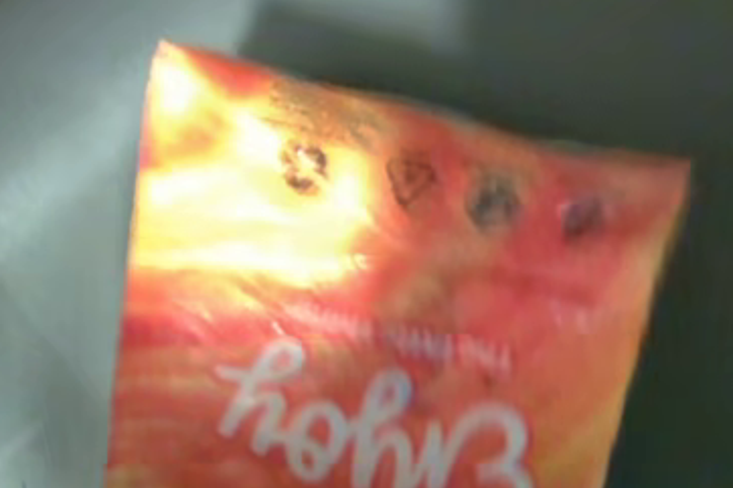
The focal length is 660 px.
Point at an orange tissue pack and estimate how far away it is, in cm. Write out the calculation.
Position in the image: (397, 258)
Endpoints: (120, 356), (615, 427)
Size in the image = sqrt((615 - 120)^2 + (427 - 356)^2) = 500 px
Real size ≈ 5.0 cm
Distance = focal length * real size / size in the image = 660 * 5.0 / 500 = 6.6 cm
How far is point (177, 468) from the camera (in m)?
0.066
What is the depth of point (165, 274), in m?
0.064
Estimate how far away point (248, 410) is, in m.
0.064
